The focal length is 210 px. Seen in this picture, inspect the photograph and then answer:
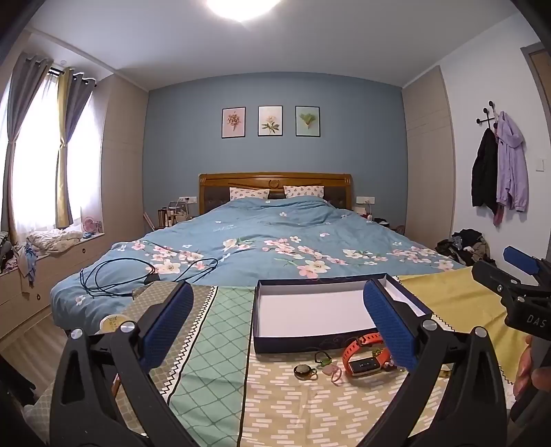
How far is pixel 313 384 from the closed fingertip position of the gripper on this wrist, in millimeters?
176

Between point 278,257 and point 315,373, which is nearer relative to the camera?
point 315,373

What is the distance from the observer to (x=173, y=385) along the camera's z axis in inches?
6.72

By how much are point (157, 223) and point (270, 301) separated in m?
2.726

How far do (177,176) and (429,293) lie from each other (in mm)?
2757

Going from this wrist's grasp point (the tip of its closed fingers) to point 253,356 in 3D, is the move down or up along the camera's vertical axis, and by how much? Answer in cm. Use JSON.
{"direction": "down", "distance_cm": 14.9}

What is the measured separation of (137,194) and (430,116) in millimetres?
3777

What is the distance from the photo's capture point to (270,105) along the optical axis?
7.581 feet

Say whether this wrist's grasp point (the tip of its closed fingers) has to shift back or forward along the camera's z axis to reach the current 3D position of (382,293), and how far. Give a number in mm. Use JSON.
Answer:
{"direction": "back", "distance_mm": 39}

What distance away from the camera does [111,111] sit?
1.624 meters

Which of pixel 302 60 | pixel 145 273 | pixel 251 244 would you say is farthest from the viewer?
pixel 302 60

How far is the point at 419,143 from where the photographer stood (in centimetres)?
205.8

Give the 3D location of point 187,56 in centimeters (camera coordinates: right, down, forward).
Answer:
(-100.0, -182.7, 165.5)

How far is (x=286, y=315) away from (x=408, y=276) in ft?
1.093

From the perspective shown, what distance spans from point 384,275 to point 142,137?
10.302 feet

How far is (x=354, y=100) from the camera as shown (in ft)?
7.459

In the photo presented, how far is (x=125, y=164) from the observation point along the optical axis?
6.827ft

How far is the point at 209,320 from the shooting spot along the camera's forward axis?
1.053 ft

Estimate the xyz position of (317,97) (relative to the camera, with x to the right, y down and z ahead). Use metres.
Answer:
(0.487, -1.549, 2.282)

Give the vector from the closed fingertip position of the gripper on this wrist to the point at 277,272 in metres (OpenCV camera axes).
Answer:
(-0.003, 0.124, 0.522)

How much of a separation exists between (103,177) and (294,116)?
2.338m

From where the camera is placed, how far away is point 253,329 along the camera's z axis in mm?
266

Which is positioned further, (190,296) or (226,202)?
(226,202)

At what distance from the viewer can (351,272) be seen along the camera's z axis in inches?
27.12

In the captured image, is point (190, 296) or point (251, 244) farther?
point (251, 244)

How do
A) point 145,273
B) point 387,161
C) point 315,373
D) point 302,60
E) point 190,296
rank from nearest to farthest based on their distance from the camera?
point 190,296 → point 315,373 → point 145,273 → point 302,60 → point 387,161

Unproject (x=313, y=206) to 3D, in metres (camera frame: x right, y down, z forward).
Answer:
(0.343, -0.152, 2.057)
